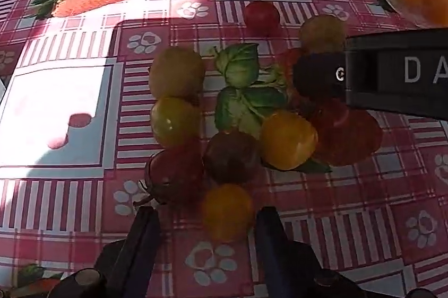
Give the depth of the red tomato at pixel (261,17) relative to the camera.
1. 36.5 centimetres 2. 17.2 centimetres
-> 2
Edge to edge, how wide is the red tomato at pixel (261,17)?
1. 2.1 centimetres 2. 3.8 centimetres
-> 1
